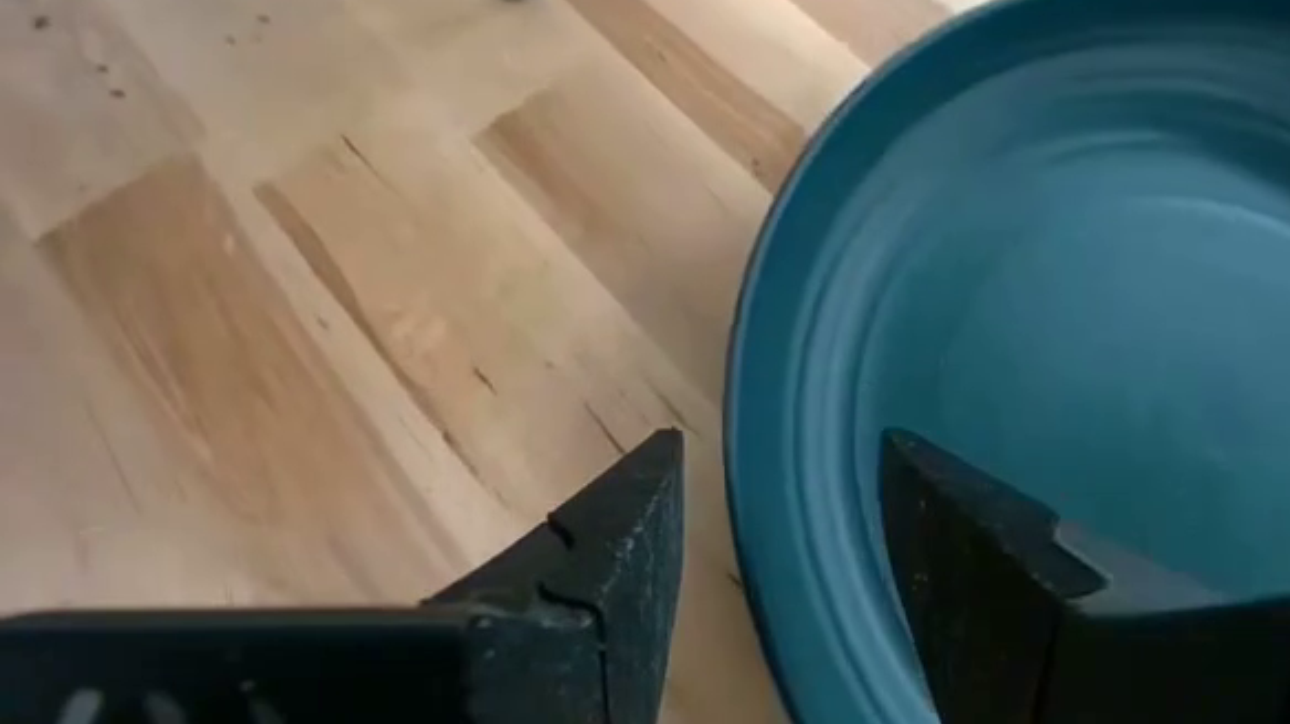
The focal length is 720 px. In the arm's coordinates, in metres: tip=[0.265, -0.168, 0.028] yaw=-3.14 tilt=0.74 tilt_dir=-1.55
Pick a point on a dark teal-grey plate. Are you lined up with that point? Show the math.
Dark teal-grey plate: at (1083, 270)
Where the gripper would land, going straight down: (781, 478)
Error right in the image ≈ 0.067 m
Error up in the image ≈ 0.047 m
Image right, in the arm's axes = (cos(yaw), sin(yaw)) = (cos(-3.14), sin(-3.14)) = (-1.000, -0.002)
Image up, in the arm's axes = (-sin(yaw), cos(yaw)) = (0.002, -1.000)
Move = error right × image right + error up × image up = 0.067 × (-1.000, -0.002) + 0.047 × (0.002, -1.000) = (-0.067, -0.047) m
Goal = tip + move = (0.265, -0.168) + (-0.067, -0.047) = (0.198, -0.215) m
Distance to move = √((-0.067)² + (-0.047)²) = 0.082 m
Lined up (within 0.02 m)? 0.082 ≥ 0.02, so no
